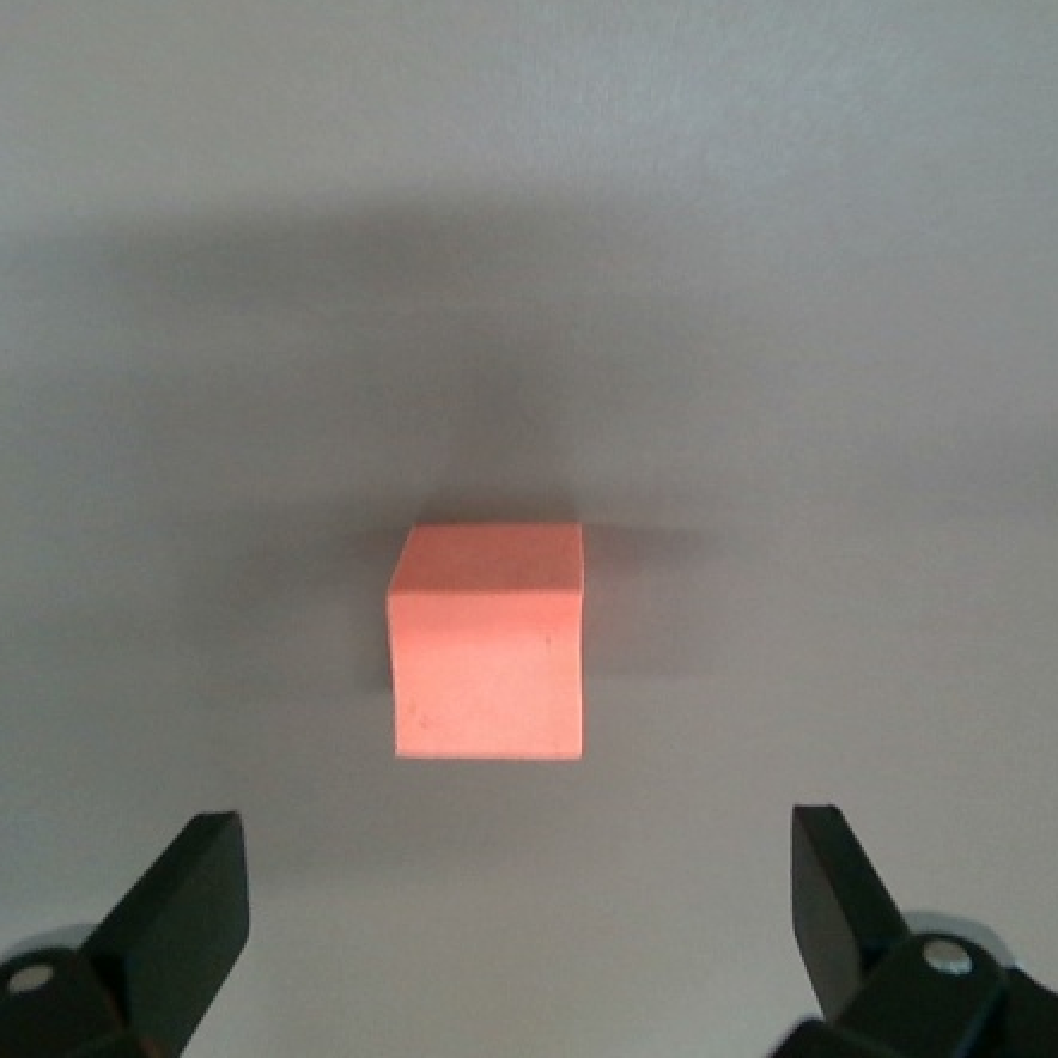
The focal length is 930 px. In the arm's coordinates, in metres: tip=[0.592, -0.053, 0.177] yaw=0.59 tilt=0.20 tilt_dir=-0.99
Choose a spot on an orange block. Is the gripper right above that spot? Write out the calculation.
Orange block: at (487, 597)
Going straight down, the gripper lands at: (546, 498)
Error right in the image ≈ -0.016 m
Error up in the image ≈ -0.011 m
Image right, in the arm's axes = (cos(yaw), sin(yaw)) = (cos(0.59), sin(0.59)) = (0.831, 0.556)
Image up, in the arm's axes = (-sin(yaw), cos(yaw)) = (-0.556, 0.831)
Move = error right × image right + error up × image up = -0.016 × (0.831, 0.556) + (-0.011) × (-0.556, 0.831) = (-0.007, -0.018) m
New position = tip + move = (0.592, -0.053) + (-0.007, -0.018) = (0.585, -0.071) m
Length of the move = √((-0.007)² + (-0.018)²) = 0.019 m
Lined up (within 0.02 m)? 0.019 < 0.02, so yes
